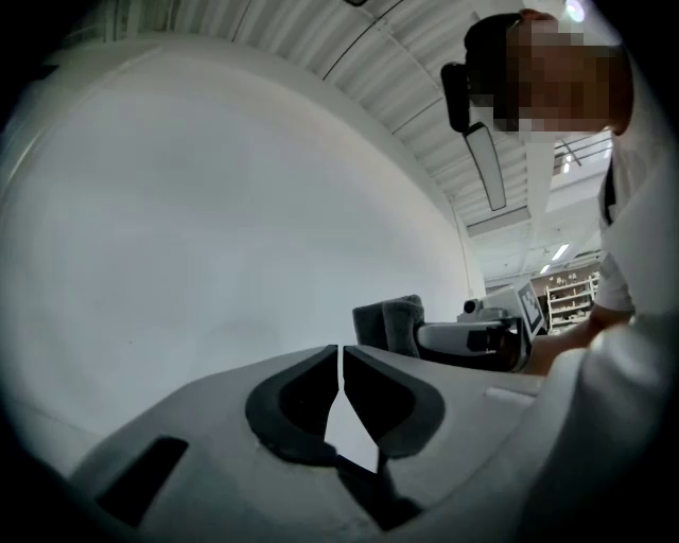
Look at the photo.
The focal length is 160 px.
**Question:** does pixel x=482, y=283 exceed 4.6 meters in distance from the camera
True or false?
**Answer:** false

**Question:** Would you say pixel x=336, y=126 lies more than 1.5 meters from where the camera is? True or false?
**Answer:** false

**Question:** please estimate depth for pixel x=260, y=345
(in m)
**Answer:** 0.300

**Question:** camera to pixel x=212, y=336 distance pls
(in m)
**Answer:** 0.247

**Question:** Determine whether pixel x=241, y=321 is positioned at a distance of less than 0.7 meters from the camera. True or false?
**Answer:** true

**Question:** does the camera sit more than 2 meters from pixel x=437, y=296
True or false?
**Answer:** false

